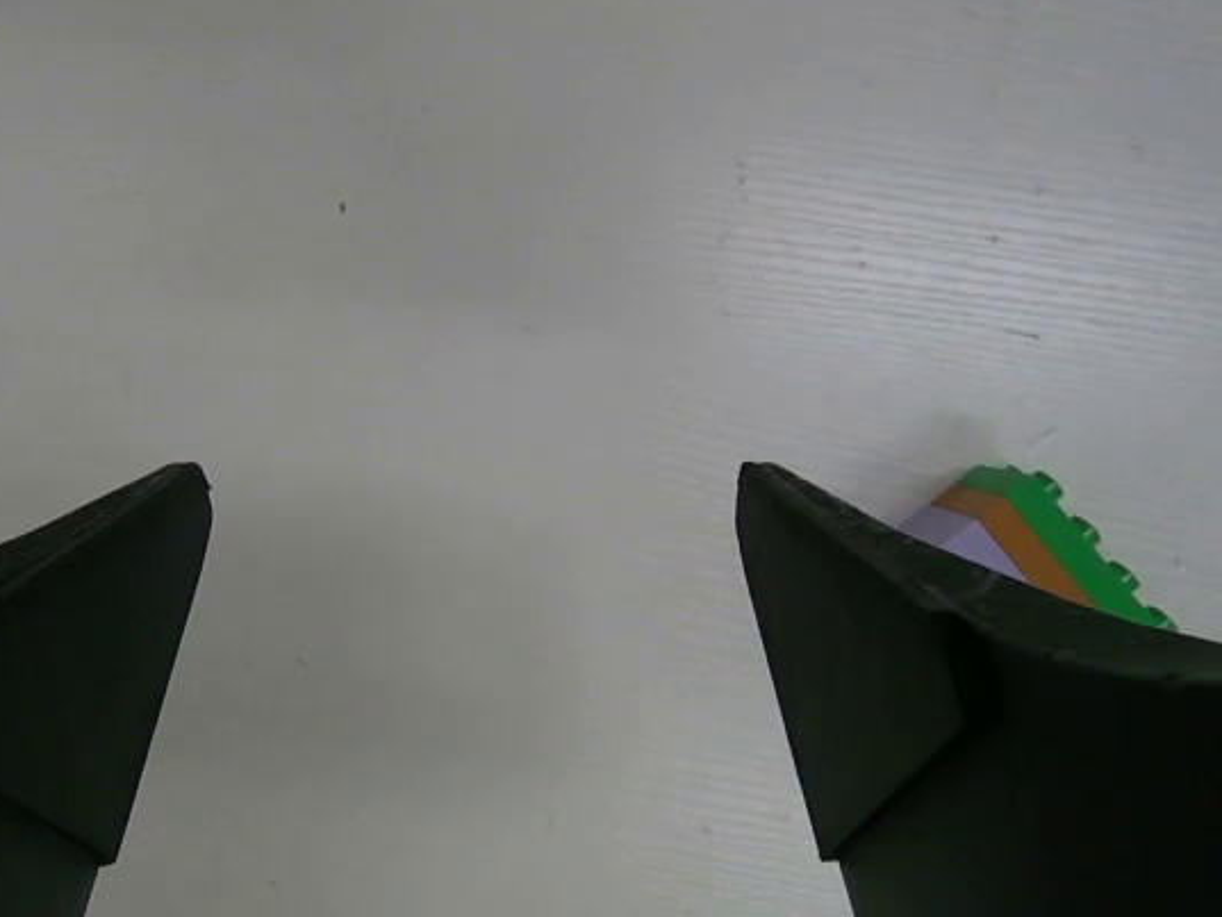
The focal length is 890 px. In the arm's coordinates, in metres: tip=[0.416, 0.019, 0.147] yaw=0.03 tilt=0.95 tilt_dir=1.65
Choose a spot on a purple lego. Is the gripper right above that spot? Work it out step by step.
Purple lego: at (961, 535)
Going straight down, the gripper lands at: (510, 461)
Error right in the image: about 0.124 m
Error up in the image: about -0.021 m
Image right, in the arm's axes = (cos(yaw), sin(yaw)) = (cos(0.03), sin(0.03)) = (1.000, 0.030)
Image up, in the arm's axes = (-sin(yaw), cos(yaw)) = (-0.030, 1.000)
Move = error right * image right + error up * image up = 0.124 * (1.000, 0.030) + (-0.021) * (-0.030, 1.000) = (0.125, -0.017) m
New position = tip + move = (0.416, 0.019) + (0.125, -0.017) = (0.541, 0.002) m
Length of the move = sqrt(0.125^2 + (-0.017)^2) = 0.126 m
Lined up (within 0.02 m)? 0.126 >= 0.02, so no
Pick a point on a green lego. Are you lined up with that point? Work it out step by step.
Green lego: at (1072, 540)
Going straight down, the gripper lands at: (510, 461)
Error right in the image: about 0.153 m
Error up in the image: about -0.022 m
Image right, in the arm's axes = (cos(yaw), sin(yaw)) = (cos(0.03), sin(0.03)) = (1.000, 0.030)
Image up, in the arm's axes = (-sin(yaw), cos(yaw)) = (-0.030, 1.000)
Move = error right * image right + error up * image up = 0.153 * (1.000, 0.030) + (-0.022) * (-0.030, 1.000) = (0.154, -0.017) m
New position = tip + move = (0.416, 0.019) + (0.154, -0.017) = (0.570, 0.002) m
Length of the move = sqrt(0.154^2 + (-0.017)^2) = 0.155 m
Lined up (within 0.02 m)? 0.155 >= 0.02, so no
